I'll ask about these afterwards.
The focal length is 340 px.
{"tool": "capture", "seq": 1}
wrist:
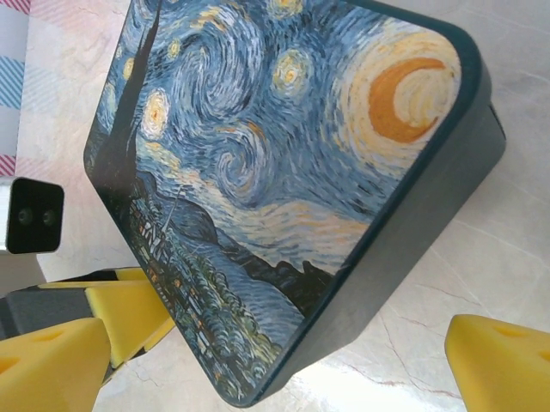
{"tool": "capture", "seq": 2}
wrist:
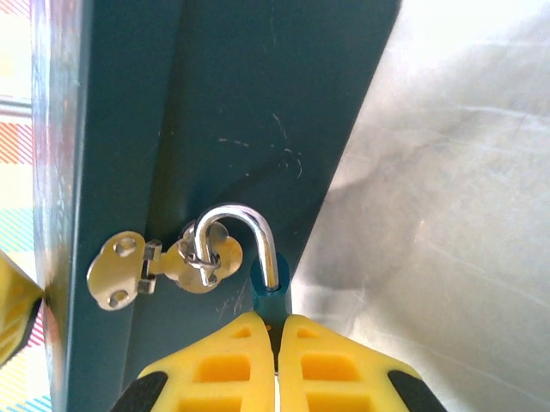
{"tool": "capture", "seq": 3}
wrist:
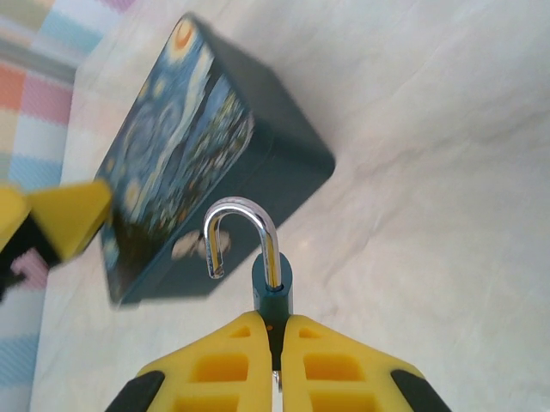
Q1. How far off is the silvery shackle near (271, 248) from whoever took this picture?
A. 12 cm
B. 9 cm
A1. B.

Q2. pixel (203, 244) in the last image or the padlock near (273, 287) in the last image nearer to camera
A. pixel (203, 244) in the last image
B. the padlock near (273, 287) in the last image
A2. B.

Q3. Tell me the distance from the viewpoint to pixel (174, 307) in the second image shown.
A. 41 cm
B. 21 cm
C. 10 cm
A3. C.

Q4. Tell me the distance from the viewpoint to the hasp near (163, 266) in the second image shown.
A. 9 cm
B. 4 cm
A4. A.

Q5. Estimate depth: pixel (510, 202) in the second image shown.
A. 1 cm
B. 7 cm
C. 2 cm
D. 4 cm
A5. B.

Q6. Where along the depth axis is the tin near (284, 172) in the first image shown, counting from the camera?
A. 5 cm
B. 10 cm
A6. B.

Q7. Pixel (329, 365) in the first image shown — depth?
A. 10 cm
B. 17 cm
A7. B.

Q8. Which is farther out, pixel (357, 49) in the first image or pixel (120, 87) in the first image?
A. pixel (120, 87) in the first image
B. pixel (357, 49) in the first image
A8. A.

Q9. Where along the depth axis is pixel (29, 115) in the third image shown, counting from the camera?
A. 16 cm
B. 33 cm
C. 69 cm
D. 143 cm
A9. C.

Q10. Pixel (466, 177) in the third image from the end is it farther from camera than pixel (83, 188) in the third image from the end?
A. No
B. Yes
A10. A.

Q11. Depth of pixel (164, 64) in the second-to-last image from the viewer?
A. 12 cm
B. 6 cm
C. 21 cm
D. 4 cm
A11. B.

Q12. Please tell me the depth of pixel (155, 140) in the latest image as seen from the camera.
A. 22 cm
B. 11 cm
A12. A.

